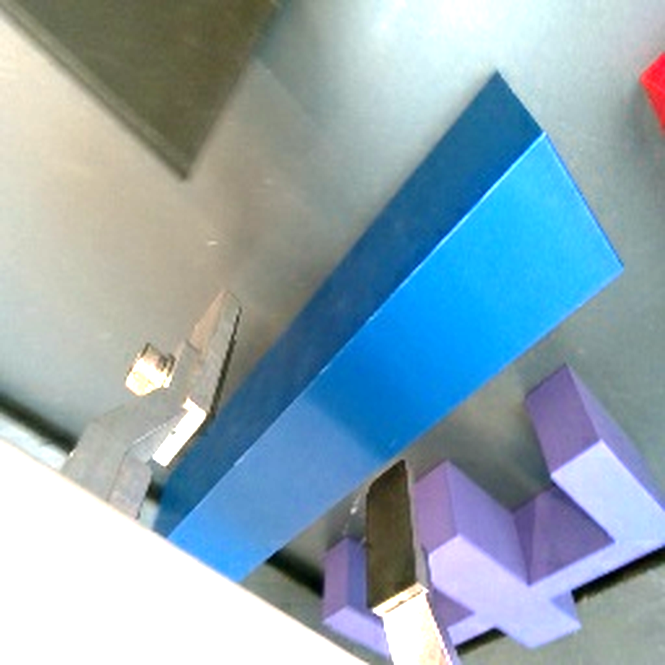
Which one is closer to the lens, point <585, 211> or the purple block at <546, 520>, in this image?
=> The nearer one is point <585, 211>.
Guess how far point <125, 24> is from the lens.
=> Depth: 8.3cm.
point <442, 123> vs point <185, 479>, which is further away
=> Point <185, 479>, it's more distant.
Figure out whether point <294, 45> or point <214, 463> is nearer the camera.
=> Point <294, 45> is in front.
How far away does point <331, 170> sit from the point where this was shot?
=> I'd say 12.6cm.
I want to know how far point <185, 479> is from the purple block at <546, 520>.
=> The distance is about 17.0cm.
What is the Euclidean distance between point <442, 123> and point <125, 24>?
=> Around 8.2cm.
